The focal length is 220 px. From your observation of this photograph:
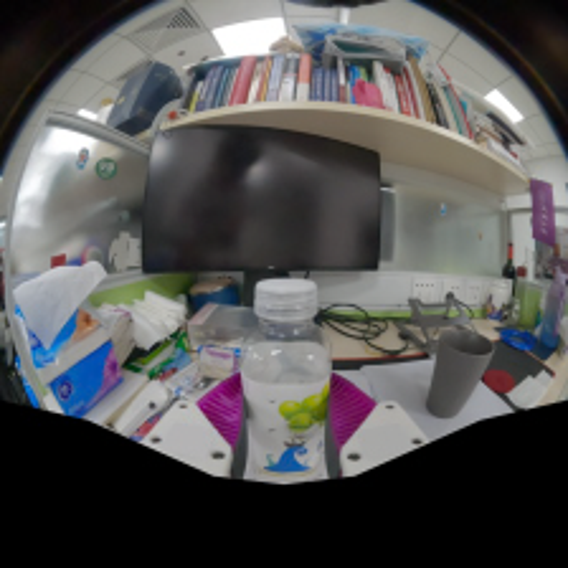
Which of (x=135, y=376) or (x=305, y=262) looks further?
(x=305, y=262)

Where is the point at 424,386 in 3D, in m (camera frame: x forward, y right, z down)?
(0.262, 0.215, 0.160)

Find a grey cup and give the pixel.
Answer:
(457, 371)

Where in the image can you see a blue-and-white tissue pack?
(67,348)

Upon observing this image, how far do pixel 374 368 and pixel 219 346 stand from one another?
0.907 ft

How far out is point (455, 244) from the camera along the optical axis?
0.558 meters

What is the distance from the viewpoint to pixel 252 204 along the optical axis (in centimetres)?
43.2

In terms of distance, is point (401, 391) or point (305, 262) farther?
point (305, 262)

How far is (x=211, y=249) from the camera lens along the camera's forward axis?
0.431 meters

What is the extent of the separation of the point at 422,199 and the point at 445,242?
0.513 ft

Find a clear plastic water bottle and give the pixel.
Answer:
[285, 376]

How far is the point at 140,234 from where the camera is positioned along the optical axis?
1.291 feet

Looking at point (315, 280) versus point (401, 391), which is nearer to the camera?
point (401, 391)

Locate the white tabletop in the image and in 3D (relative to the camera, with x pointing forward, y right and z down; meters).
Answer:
(399, 384), at (0.281, 0.175, 0.155)

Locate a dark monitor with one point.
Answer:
(264, 199)

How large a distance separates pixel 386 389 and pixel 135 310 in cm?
42.1

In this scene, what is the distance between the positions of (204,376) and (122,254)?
281mm

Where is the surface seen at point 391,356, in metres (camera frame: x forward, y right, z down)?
(0.380, 0.207, 0.143)

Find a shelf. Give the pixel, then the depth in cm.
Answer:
(318, 120), 36.1 cm

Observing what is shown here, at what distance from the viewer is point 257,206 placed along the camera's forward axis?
436mm

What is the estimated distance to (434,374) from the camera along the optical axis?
0.207 meters

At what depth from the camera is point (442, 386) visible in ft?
0.615

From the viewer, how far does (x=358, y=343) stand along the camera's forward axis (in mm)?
461
